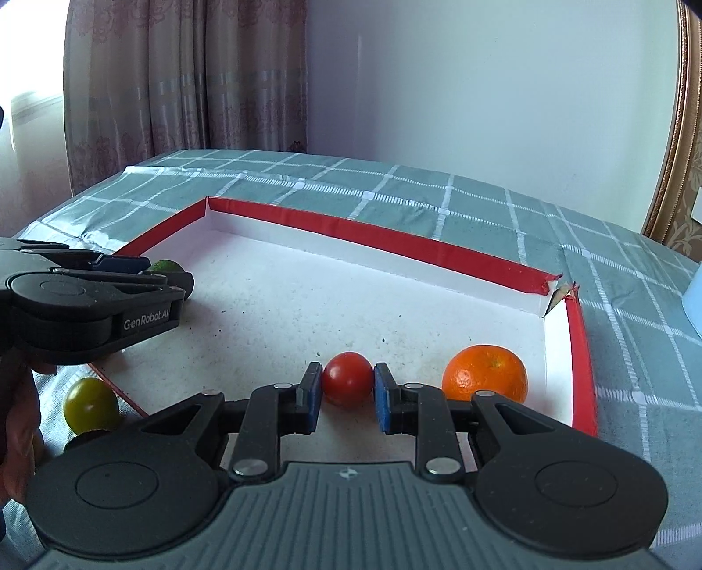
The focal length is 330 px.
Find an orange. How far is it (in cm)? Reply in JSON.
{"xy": [485, 372], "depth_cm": 14.1}
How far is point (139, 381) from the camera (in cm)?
16.1
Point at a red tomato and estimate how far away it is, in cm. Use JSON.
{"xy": [347, 378], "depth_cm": 13.6}
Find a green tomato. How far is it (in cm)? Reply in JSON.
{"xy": [91, 404], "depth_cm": 11.7}
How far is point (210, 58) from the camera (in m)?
0.728
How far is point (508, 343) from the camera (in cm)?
19.7
